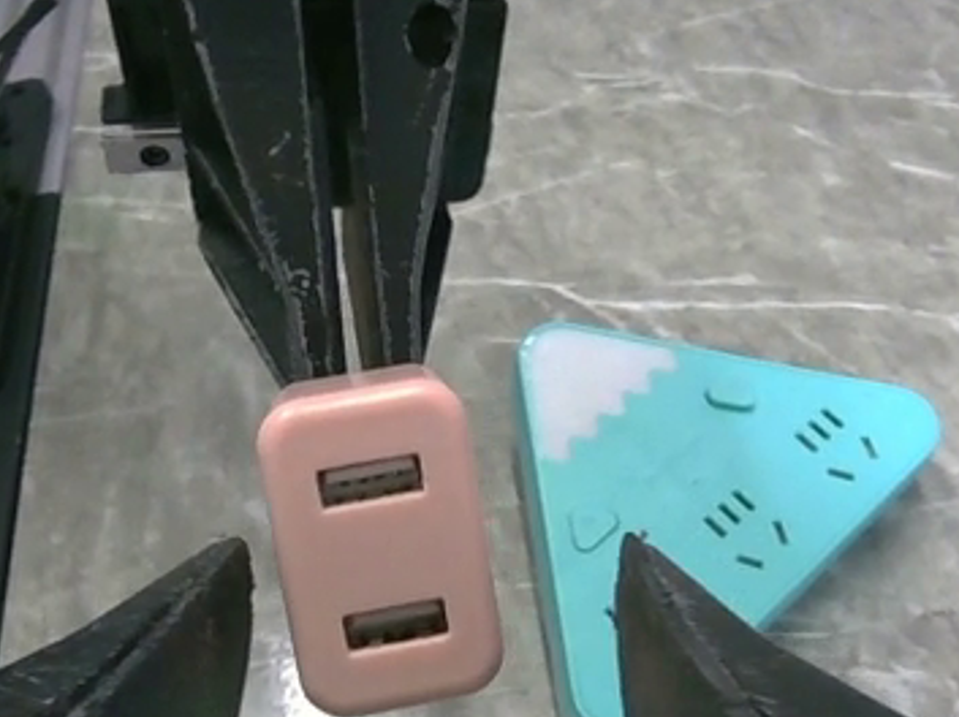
After turning the printed photo 360 degrees, which side of the teal triangular power strip is the pink two-port USB plug block at (x=365, y=452) on, left or right?

left

Is a small rightward camera yaw a good way to centre the teal triangular power strip?

yes

Cutting a taut straight cable from the camera to each object, which object, the pink two-port USB plug block at (x=365, y=452) or the teal triangular power strip, gets the shorter cable?

the pink two-port USB plug block

Would it be incorrect to say the pink two-port USB plug block at (x=365, y=452) sits farther from the lens than the teal triangular power strip?

yes

